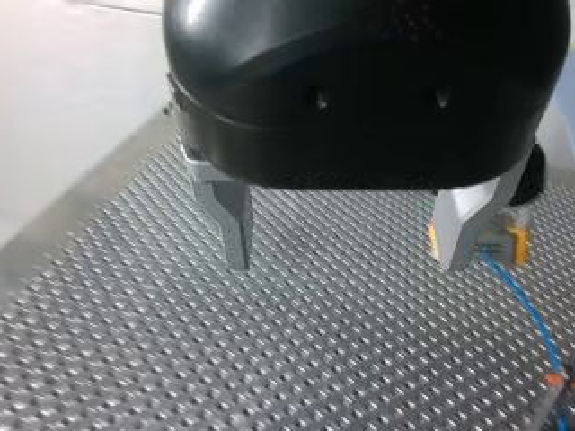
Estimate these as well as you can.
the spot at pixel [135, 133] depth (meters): 0.799
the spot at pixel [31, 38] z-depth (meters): 1.414
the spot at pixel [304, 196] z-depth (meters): 0.692
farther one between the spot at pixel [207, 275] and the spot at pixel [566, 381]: spot at pixel [207, 275]
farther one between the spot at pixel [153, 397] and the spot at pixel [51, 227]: spot at pixel [51, 227]
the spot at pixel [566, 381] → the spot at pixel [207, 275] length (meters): 0.362
